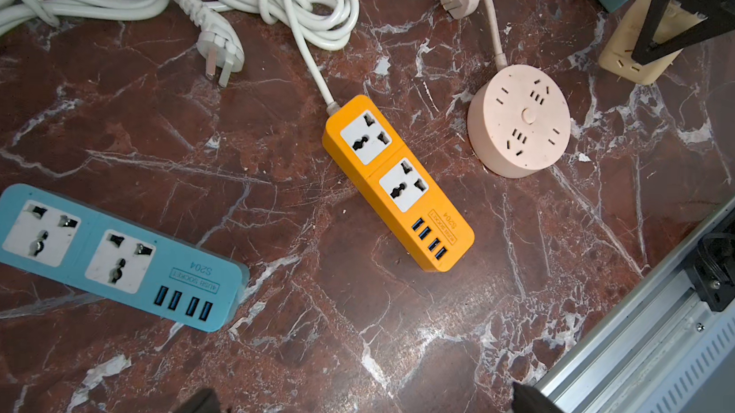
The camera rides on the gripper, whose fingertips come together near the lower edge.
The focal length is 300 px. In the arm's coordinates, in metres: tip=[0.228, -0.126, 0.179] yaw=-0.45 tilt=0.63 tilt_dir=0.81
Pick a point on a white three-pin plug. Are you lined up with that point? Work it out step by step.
White three-pin plug: pixel (219, 54)
Going straight down, the gripper lands at: (323, 323)
Error right in the picture ≈ -0.088 m
Error up in the picture ≈ 0.204 m
Picture right, in the arm's axes = (cos(yaw), sin(yaw)) = (cos(-0.45), sin(-0.45)) = (0.900, -0.435)
Picture up, in the arm's axes = (-sin(yaw), cos(yaw)) = (0.435, 0.900)
Move = error right * picture right + error up * picture up = -0.088 * (0.900, -0.435) + 0.204 * (0.435, 0.900) = (0.010, 0.222) m
New position = tip + move = (0.228, -0.126) + (0.010, 0.222) = (0.238, 0.096) m
Distance to move = sqrt(0.010^2 + 0.222^2) = 0.222 m
Lined up (within 0.02 m)? 0.222 >= 0.02, so no
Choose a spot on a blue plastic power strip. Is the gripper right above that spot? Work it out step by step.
Blue plastic power strip: pixel (108, 255)
Going straight down, the gripper lands at: (323, 323)
Error right in the picture ≈ -0.150 m
Error up in the picture ≈ 0.052 m
Picture right, in the arm's axes = (cos(yaw), sin(yaw)) = (cos(-0.45), sin(-0.45)) = (0.900, -0.435)
Picture up, in the arm's axes = (-sin(yaw), cos(yaw)) = (0.435, 0.900)
Move = error right * picture right + error up * picture up = -0.150 * (0.900, -0.435) + 0.052 * (0.435, 0.900) = (-0.112, 0.112) m
New position = tip + move = (0.228, -0.126) + (-0.112, 0.112) = (0.116, -0.014) m
Distance to move = sqrt((-0.112)^2 + 0.112^2) = 0.158 m
Lined up (within 0.02 m)? 0.158 >= 0.02, so no
